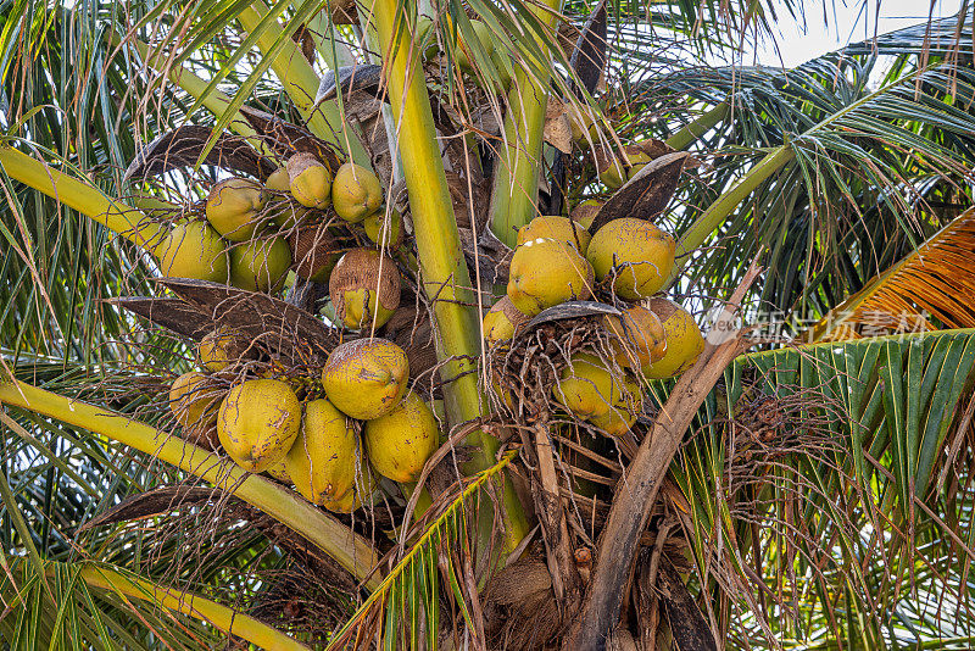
**Looking at the picture, what's the actual width of the ripe coconut at column 323, row 454 in meters?**
Width-wise, the ripe coconut at column 323, row 454 comes in at 0.15 meters.

**width of the green coconut at column 260, row 263 in meters?**
The physical width of the green coconut at column 260, row 263 comes out to 0.16 meters.

**Which is the longer object end to end, the cluster of yellow coconut at column 313, row 418 or the ripe coconut at column 323, row 454?**
Going by longest dimension, the larger of the cluster of yellow coconut at column 313, row 418 and the ripe coconut at column 323, row 454 is the cluster of yellow coconut.

**What distance is there between the cluster of yellow coconut at column 313, row 418 and the ripe coconut at column 323, row 454 in meters?**
The segment joining the cluster of yellow coconut at column 313, row 418 and the ripe coconut at column 323, row 454 has a length of 0.08 meters.

**For this image, determine the depth of the cluster of yellow coconut at column 313, row 418. I need it in meters.**
From the viewpoint of this photo, the cluster of yellow coconut at column 313, row 418 is 2.68 meters away.

